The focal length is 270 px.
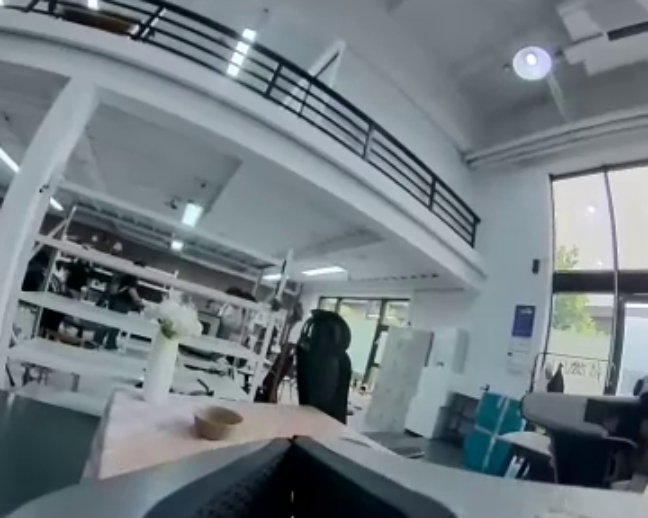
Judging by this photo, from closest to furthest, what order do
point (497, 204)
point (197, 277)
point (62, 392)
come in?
point (62, 392) → point (497, 204) → point (197, 277)

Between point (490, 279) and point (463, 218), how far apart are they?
104.1 cm

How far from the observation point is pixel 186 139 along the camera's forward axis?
2.541 m

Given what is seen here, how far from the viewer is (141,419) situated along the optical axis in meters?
0.436

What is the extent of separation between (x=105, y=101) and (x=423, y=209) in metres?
3.309

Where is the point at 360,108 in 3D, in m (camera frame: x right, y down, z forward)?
(0.509, -1.981, 3.452)

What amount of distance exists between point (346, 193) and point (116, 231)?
4775mm

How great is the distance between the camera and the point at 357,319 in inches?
220.87

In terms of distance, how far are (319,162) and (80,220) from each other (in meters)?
5.120

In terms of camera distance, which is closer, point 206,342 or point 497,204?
point 206,342

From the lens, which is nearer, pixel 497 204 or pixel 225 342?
pixel 225 342

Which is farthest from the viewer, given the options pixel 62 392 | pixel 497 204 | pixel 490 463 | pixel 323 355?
pixel 497 204

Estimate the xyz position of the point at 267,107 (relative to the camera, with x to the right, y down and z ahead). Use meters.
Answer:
(-0.448, -1.302, 2.171)

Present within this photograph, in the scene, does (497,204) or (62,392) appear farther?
(497,204)

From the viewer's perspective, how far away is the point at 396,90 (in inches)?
154.58

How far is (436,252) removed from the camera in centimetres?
337.5

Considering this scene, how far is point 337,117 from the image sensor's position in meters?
3.055

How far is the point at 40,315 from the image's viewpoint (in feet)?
5.055

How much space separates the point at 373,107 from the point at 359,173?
5.260 ft

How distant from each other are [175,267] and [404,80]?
5.318 m

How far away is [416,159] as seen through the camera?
361.0cm

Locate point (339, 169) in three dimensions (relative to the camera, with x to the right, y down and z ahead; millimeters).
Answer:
(154, -858, 2612)

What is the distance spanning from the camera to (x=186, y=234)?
7.261 ft
